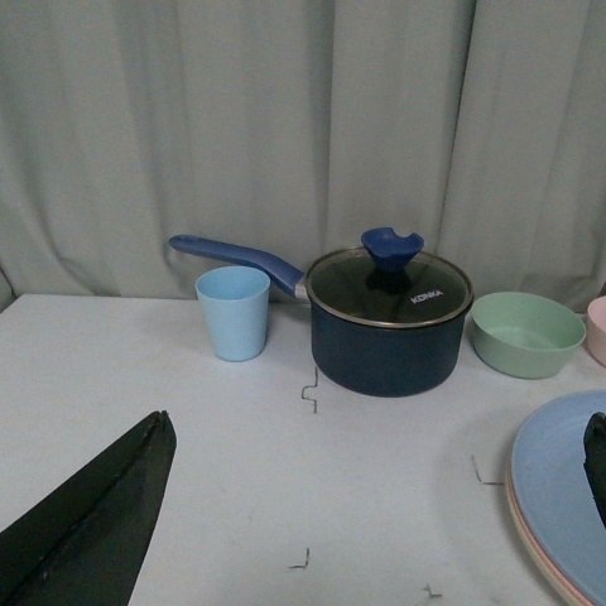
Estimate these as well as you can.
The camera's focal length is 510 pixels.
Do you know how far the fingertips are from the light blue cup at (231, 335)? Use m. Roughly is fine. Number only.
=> 0.44
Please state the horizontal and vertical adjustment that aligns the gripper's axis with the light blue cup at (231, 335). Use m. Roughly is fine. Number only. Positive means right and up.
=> -0.10, -0.22
